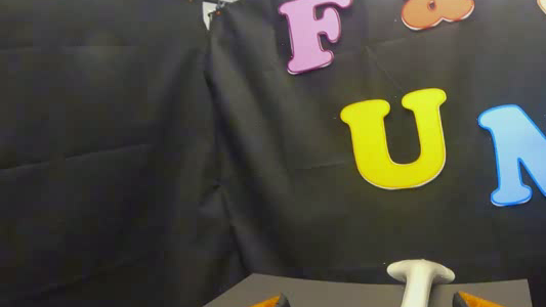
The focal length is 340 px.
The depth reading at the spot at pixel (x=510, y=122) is seventy-one centimetres.
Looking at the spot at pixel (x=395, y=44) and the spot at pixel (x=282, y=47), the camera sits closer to the spot at pixel (x=395, y=44).
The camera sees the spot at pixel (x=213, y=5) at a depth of one hundred thirty centimetres.
